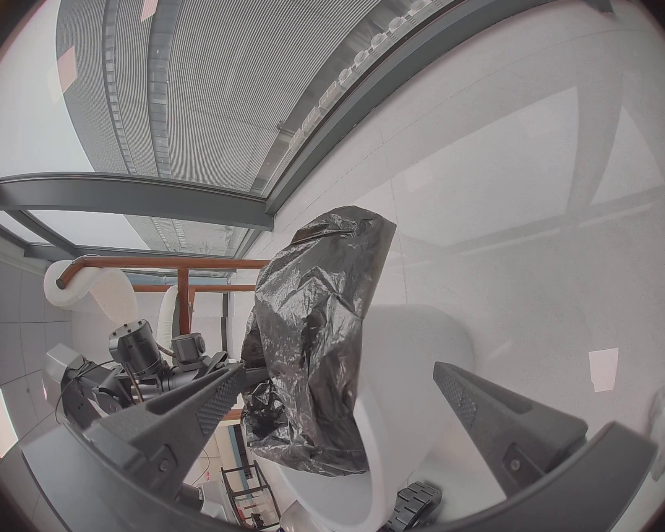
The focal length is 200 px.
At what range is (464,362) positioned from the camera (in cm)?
23.9

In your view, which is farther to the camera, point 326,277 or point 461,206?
point 461,206

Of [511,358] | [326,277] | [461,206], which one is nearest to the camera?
[326,277]

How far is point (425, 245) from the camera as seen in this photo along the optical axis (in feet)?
1.02

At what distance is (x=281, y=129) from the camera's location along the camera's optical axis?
0.62 metres

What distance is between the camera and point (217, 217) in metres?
0.91

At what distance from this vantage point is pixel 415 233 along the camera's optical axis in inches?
12.93

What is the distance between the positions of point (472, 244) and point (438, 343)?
6.42 inches

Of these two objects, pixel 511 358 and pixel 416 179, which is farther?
pixel 416 179

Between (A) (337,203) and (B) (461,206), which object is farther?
(A) (337,203)

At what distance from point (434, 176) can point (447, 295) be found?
199 mm

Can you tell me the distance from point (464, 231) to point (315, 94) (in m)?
0.58

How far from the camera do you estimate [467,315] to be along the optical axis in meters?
0.24

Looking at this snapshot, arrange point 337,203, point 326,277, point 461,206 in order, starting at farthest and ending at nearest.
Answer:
point 337,203
point 461,206
point 326,277

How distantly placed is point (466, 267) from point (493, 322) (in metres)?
0.09

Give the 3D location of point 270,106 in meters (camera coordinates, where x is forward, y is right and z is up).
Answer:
(0.516, -0.201, 0.510)

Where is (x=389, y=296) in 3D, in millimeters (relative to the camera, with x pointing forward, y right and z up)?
(373, 111, -58)

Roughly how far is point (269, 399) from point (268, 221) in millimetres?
981

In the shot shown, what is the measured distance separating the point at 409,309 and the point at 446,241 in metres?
0.13

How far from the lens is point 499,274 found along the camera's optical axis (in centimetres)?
21.1

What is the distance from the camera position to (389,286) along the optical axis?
37.5cm

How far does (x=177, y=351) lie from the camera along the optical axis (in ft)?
0.64

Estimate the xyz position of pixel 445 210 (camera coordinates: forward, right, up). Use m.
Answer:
(0.280, 0.178, 0.090)
